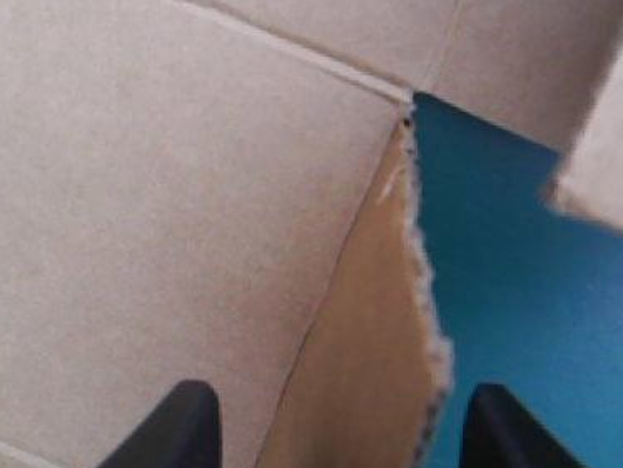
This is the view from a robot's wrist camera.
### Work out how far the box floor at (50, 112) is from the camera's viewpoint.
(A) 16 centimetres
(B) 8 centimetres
A

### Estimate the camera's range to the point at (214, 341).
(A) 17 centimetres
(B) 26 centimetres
A

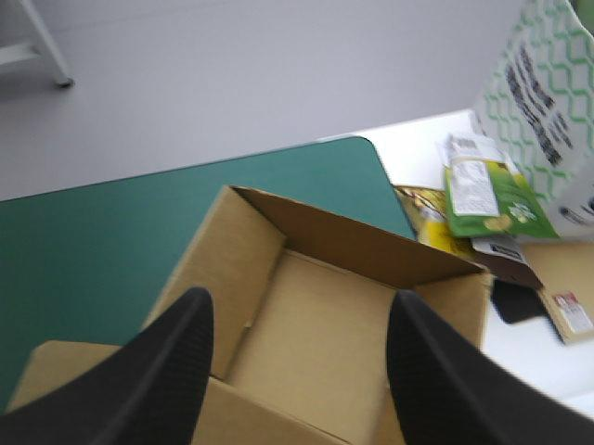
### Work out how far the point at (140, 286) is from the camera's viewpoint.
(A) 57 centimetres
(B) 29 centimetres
A

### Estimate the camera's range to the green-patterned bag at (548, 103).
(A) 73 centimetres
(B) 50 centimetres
B

